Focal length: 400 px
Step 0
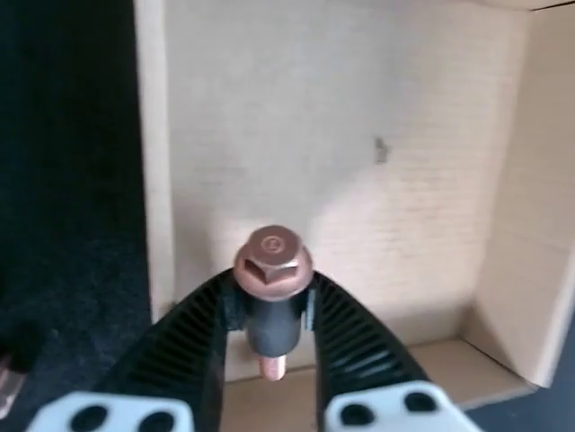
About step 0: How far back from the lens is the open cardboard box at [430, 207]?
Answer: approx. 0.214 m
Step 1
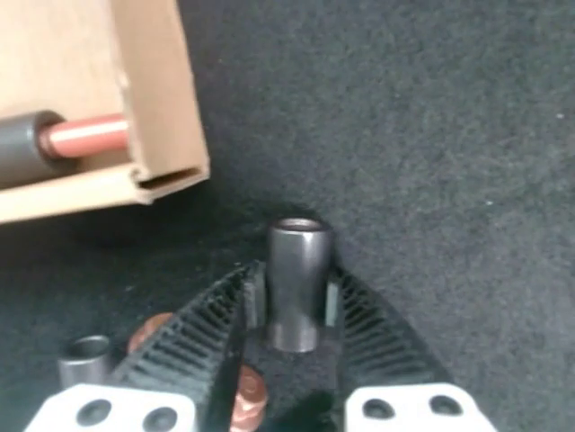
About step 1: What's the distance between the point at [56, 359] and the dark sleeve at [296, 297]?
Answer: approx. 0.103 m
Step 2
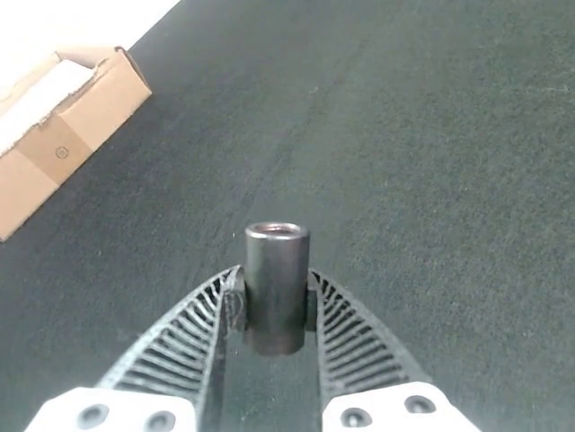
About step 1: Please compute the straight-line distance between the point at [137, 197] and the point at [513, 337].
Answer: approx. 0.110 m
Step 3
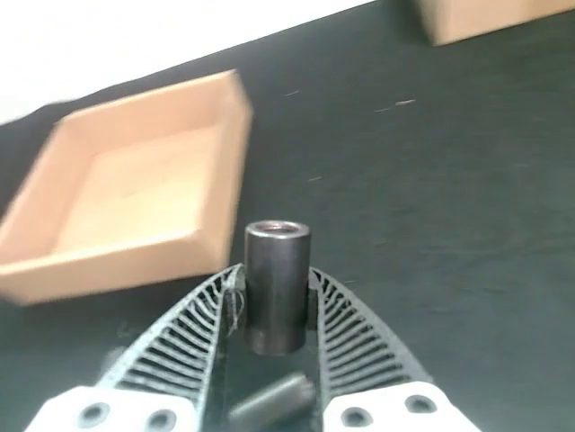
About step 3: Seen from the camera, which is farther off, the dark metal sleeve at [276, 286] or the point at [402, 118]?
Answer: the point at [402, 118]
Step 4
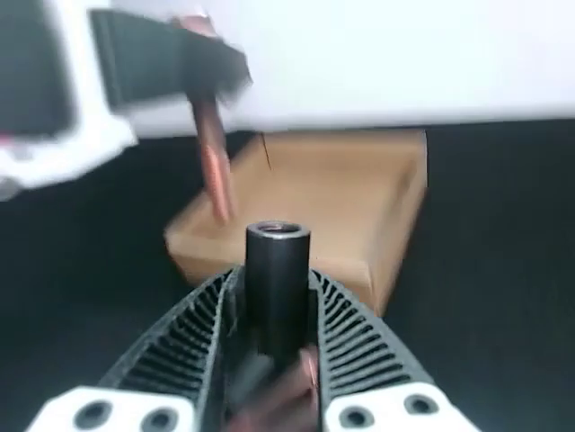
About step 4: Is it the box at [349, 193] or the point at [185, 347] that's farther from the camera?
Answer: the box at [349, 193]
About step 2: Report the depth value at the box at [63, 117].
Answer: approx. 0.353 m
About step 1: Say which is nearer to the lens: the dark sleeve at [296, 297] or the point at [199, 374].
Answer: the point at [199, 374]
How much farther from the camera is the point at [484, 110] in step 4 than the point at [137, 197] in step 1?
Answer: 0.392 m
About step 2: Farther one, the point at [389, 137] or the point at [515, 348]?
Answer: the point at [389, 137]
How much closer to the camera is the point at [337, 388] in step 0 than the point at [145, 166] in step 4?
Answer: 0.428 m
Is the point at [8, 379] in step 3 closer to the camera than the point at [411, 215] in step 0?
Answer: nope
